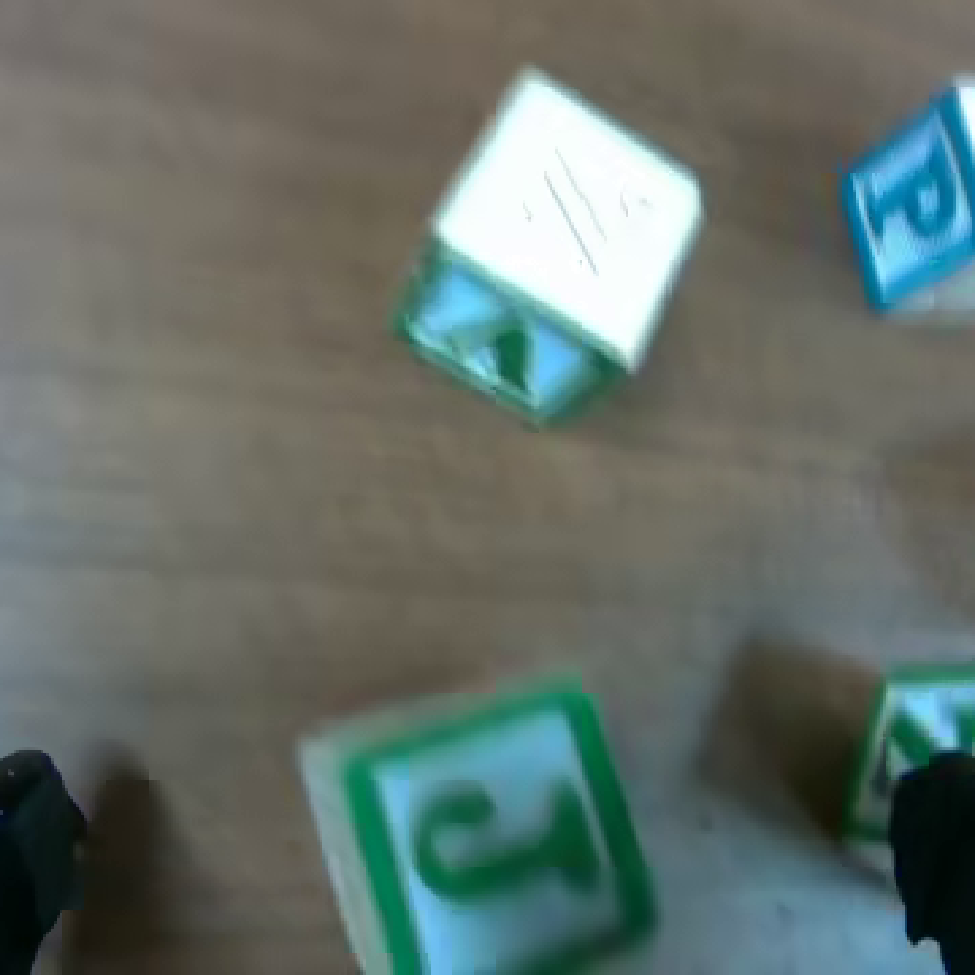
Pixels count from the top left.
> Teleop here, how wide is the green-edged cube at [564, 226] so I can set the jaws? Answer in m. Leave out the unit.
0.032
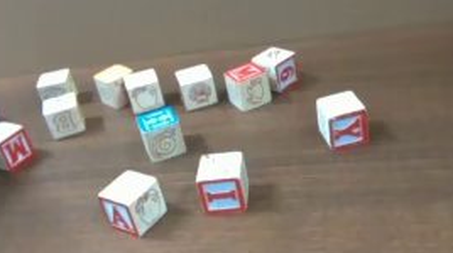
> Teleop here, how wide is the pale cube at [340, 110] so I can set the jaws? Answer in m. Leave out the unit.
0.037
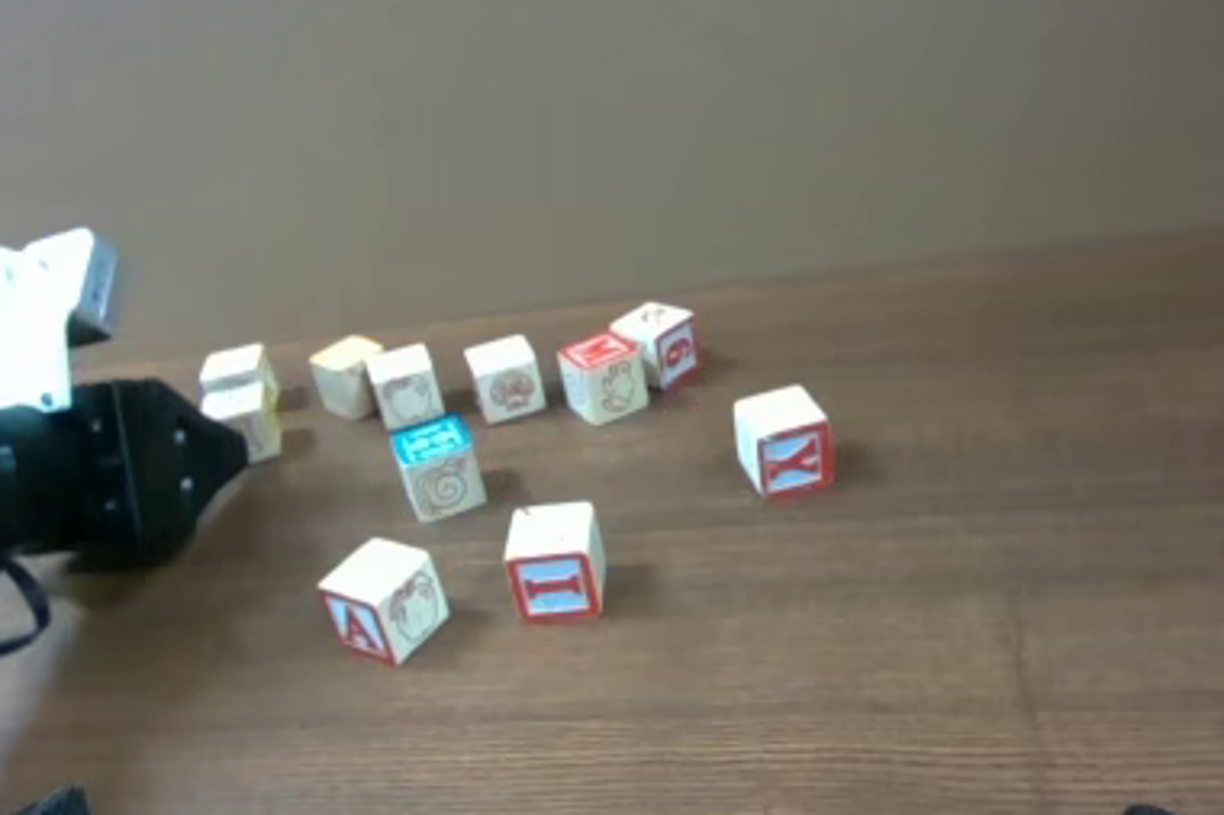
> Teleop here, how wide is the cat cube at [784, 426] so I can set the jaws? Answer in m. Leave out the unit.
0.035
